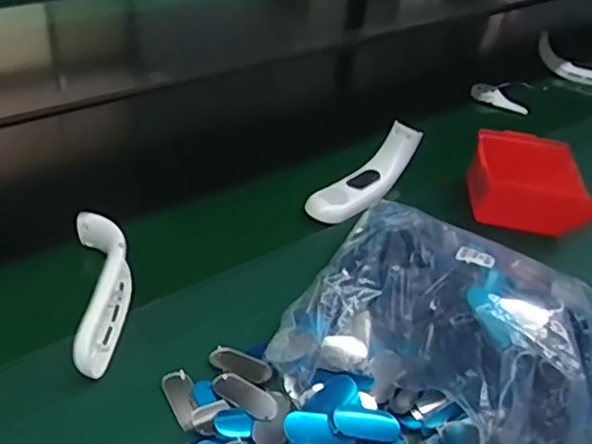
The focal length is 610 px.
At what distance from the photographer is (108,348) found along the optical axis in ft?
1.700

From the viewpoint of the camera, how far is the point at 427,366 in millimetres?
543

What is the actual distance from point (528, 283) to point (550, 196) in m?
0.205

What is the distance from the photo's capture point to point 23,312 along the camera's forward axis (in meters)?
0.711

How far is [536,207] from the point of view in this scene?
70.9 cm

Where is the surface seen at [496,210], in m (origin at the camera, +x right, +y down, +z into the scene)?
(0.231, -0.013, 0.733)

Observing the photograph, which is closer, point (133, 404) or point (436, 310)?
point (133, 404)

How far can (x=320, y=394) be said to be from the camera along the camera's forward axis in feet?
1.650

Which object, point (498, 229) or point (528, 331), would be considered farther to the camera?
point (498, 229)

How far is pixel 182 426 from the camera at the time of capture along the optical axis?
47.8cm

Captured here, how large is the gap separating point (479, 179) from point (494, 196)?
0.115 ft

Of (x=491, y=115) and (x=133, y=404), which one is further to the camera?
(x=491, y=115)

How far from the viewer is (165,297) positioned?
743 mm

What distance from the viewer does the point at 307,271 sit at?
2.306 feet

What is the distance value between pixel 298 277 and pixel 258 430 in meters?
0.256

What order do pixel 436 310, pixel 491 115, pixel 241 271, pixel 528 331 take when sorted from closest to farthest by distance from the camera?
pixel 528 331 < pixel 436 310 < pixel 241 271 < pixel 491 115

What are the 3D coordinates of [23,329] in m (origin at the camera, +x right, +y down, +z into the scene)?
(-0.333, 0.131, 0.709)

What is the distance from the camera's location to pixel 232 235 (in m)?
0.737

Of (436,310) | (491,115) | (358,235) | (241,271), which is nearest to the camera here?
(436,310)

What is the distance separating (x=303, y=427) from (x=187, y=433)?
0.091 m

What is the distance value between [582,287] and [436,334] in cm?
13.9

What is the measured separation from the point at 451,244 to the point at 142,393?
32.9 cm

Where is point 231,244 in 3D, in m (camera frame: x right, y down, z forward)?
(-0.079, 0.028, 0.736)
